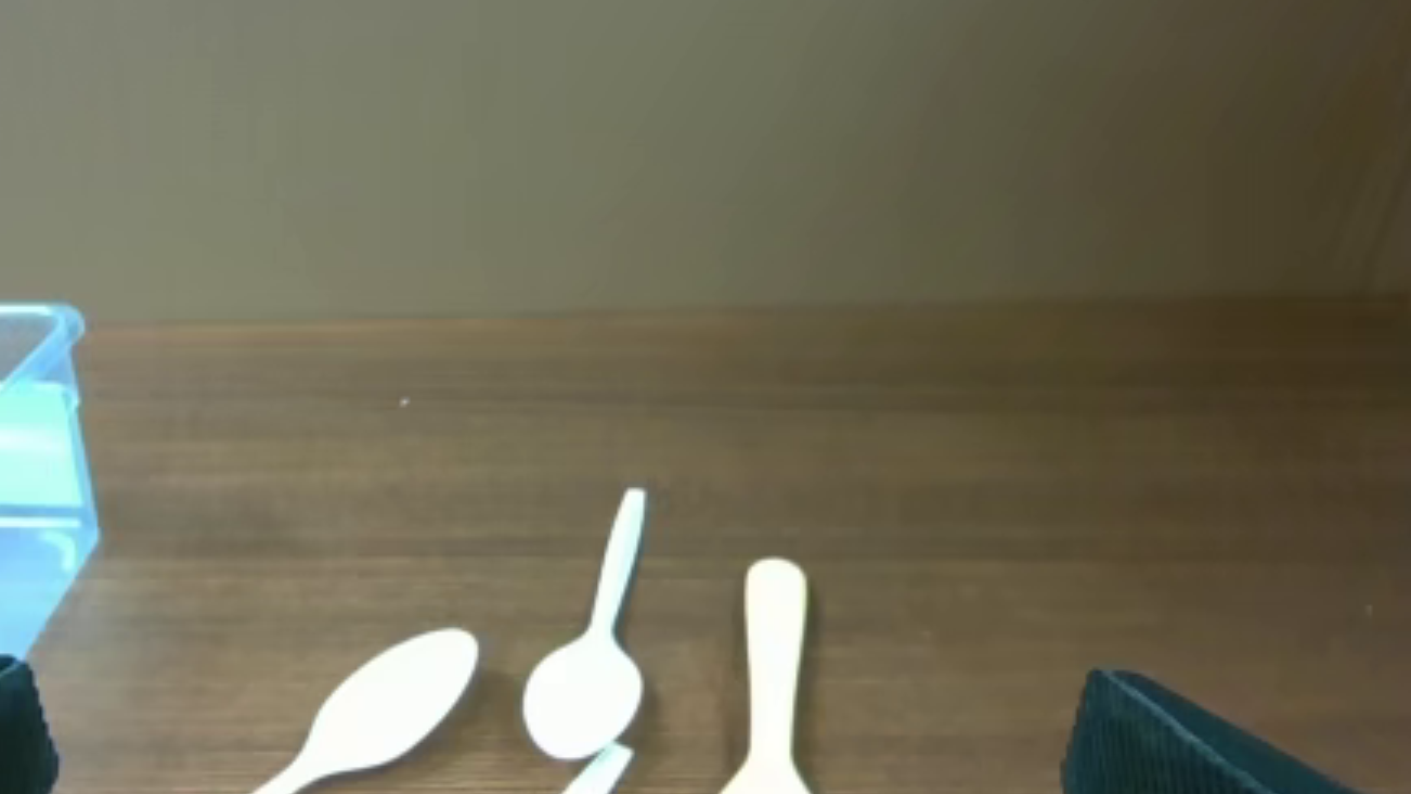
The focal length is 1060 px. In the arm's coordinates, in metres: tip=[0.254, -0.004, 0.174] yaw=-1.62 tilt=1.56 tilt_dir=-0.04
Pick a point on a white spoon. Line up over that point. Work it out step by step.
White spoon: pixel (382, 711)
Spot straight below the gripper: below the picture
Gap right in the picture ≈ -0.061 m
Gap up in the picture ≈ 0.186 m
Picture right, in the arm's axes = (cos(yaw), sin(yaw)) = (cos(-1.62), sin(-1.62)) = (-0.049, -0.999)
Picture up, in the arm's axes = (-sin(yaw), cos(yaw)) = (0.999, -0.049)
Move = gap right · picture right + gap up · picture up = -0.061 · (-0.049, -0.999) + 0.186 · (0.999, -0.049) = (0.189, 0.052) m
Goal = tip + move = (0.254, -0.004) + (0.189, 0.052) = (0.443, 0.048) m
Distance to move = √(0.189² + 0.052²) = 0.196 m
Lined up to begin with (within 0.02 m)? 0.196 ≥ 0.02, so no
